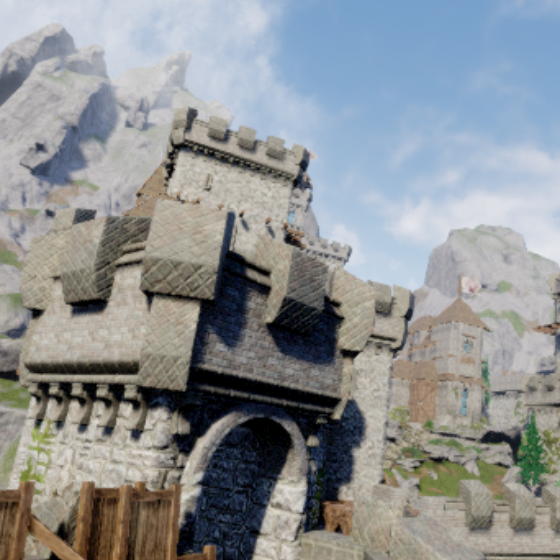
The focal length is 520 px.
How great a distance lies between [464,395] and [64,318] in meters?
70.6

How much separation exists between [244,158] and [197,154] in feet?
12.8

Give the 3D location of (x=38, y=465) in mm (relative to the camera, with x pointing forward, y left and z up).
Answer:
(12922, 5330, -4277)

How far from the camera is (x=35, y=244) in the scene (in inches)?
567

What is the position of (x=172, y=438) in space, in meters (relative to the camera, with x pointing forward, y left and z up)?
(10.60, 2.00, -3.11)

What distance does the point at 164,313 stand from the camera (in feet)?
34.6

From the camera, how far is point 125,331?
36.8ft

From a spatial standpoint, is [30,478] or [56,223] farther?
[56,223]

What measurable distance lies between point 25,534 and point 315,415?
695 cm

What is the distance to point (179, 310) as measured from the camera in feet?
34.6

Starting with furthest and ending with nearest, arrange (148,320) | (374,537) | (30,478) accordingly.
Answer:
(30,478) → (374,537) → (148,320)

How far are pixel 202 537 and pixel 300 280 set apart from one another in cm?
760

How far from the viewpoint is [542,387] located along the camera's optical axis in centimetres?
5848

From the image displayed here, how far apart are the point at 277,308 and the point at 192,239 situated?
243 centimetres

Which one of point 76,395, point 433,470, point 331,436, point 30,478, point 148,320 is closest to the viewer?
point 148,320

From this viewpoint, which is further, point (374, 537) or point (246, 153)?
point (246, 153)

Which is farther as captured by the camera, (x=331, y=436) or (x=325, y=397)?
(x=331, y=436)

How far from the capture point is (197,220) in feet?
35.2

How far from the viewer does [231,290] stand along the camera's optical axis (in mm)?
11403

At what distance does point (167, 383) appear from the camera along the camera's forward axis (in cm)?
1030

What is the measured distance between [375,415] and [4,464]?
66.4ft

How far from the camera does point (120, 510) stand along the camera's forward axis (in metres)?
8.89

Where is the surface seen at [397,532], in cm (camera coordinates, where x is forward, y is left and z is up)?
(845, -199, -430)
